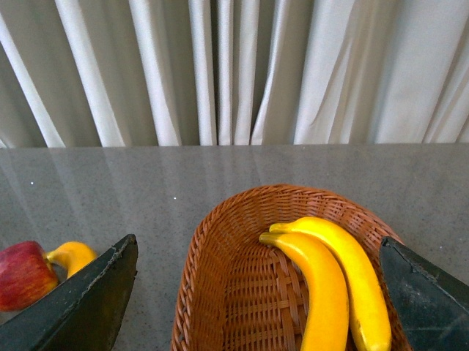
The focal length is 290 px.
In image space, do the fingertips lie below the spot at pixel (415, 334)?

No.

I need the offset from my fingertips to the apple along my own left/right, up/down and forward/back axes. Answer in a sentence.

The arm brings its fingertips to the apple by translating the gripper 23.0 centimeters to the left, 17.8 centimeters down and 13.9 centimeters forward.

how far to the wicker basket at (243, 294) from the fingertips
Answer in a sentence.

The distance separating the wicker basket from the fingertips is 25.6 centimeters.

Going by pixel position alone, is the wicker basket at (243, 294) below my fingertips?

Yes.

